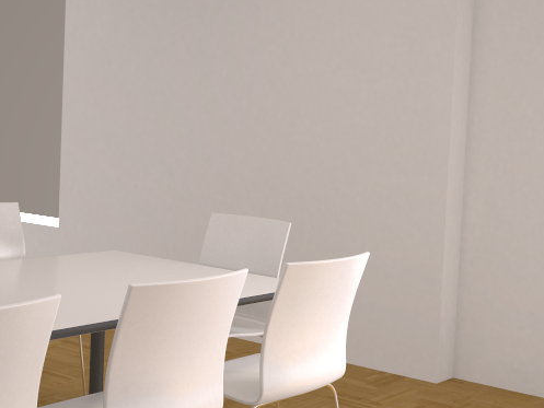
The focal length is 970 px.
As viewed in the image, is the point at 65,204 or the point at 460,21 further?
the point at 65,204

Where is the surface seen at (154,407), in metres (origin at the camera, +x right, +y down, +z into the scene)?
(-0.33, 0.57, 2.73)

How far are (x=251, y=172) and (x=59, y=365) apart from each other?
166 centimetres

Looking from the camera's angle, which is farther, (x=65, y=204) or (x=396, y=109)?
(x=65, y=204)

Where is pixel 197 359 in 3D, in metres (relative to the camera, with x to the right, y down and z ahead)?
(-0.22, 0.45, 2.85)

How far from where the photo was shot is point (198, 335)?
9.22 feet

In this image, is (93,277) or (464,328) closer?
(93,277)

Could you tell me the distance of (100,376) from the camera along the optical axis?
383cm

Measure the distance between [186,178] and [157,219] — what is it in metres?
0.39

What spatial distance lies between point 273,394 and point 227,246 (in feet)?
4.70

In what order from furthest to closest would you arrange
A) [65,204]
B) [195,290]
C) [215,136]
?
[65,204], [215,136], [195,290]

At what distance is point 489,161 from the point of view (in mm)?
5209

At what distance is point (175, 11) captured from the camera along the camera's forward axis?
639cm

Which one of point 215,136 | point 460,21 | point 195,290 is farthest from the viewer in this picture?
point 215,136

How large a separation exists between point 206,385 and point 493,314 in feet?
8.90

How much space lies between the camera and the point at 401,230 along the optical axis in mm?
5365

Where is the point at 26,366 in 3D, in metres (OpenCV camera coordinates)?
(-0.59, 0.39, 2.36)

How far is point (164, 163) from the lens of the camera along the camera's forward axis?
651 centimetres

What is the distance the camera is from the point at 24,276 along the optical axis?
3820 mm

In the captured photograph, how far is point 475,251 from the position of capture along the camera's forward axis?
208 inches

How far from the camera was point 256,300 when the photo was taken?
362 cm

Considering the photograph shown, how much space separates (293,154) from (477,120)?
1148 mm

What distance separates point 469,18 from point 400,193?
1020 mm
